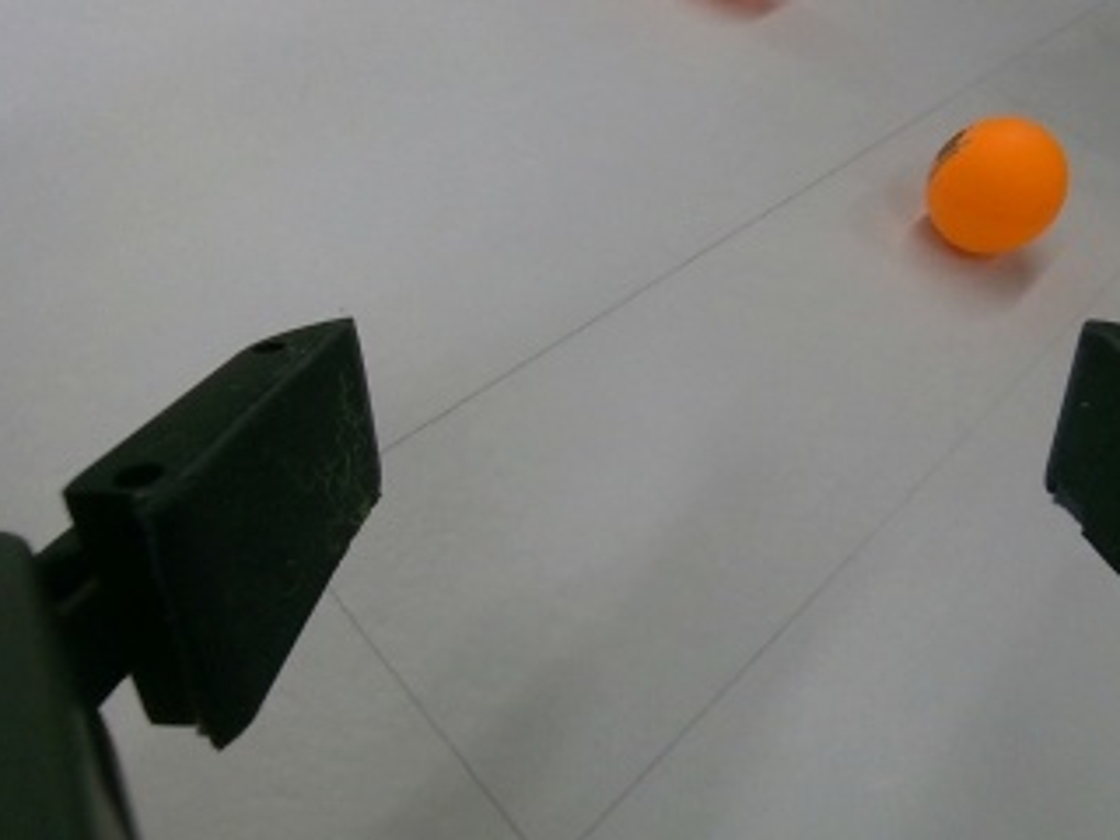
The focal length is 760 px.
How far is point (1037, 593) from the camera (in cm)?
17.6
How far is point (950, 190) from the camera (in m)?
0.23
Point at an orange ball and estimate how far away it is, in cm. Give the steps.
Pixel: (995, 180)
Opposite edges: (929, 185), (1065, 185)
Apparent span = 1065 - 929 = 136 px
Actual span: about 3.8 cm
Distance from the camera = focal length * actual span / apparent span = 760 * 3.8 / 136 = 21.2 cm
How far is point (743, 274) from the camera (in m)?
0.23
